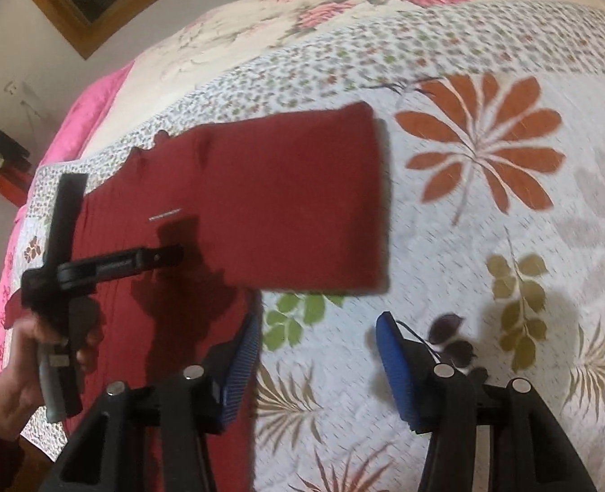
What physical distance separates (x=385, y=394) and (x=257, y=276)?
153 millimetres

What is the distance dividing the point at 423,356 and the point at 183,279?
10.68 inches

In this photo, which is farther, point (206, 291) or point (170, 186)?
point (170, 186)

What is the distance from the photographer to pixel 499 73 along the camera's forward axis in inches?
7.25

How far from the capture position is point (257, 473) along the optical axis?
0.191 metres

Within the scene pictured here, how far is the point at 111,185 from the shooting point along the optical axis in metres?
0.431

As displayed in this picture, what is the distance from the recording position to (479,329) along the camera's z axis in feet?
0.557

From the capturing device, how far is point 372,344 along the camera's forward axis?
202mm

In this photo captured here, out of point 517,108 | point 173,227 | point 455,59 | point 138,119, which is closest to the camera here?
point 517,108

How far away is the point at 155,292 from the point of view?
304 mm

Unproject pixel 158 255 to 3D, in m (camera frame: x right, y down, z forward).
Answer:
(-0.123, 0.008, 0.214)

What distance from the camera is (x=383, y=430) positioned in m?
0.176

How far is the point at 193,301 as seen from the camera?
277 millimetres

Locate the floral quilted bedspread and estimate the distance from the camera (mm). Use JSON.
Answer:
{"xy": [520, 210], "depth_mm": 169}

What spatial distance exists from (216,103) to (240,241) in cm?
24.5

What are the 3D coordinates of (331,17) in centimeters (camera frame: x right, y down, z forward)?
(4.6, -41.5, 37.3)

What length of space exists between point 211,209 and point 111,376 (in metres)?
0.284

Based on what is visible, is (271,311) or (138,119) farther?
(138,119)
